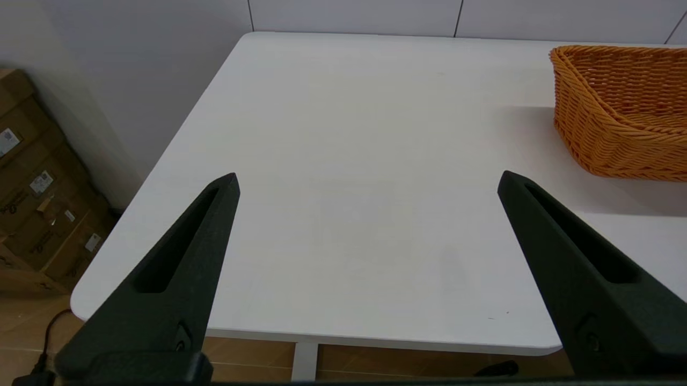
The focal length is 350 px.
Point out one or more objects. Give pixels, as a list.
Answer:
- basket (617, 112)

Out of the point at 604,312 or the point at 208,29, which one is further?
the point at 208,29

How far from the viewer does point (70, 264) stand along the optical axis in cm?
108.4

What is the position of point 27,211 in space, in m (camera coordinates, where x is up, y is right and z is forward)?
(-0.037, -0.871, 0.930)

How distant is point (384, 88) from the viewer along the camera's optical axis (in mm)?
546

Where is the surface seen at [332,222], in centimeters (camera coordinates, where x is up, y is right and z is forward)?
(-2.5, -1.7, 35.6)

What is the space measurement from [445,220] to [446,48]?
1.413ft

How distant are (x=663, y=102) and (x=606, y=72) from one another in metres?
0.095

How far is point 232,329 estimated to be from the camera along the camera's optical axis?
279 mm

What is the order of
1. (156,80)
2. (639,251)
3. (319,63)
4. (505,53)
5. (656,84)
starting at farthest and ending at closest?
(156,80) → (505,53) → (319,63) → (656,84) → (639,251)

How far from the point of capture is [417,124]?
0.480m

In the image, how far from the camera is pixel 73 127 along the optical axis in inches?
37.85

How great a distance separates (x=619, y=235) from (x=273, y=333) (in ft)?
1.157

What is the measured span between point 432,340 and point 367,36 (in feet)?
1.959

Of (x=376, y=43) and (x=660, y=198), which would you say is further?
(x=376, y=43)

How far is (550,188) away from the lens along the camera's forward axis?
1.309 feet

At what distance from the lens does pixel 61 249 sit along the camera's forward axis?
3.435ft

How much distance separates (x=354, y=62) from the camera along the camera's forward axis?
1.986 ft
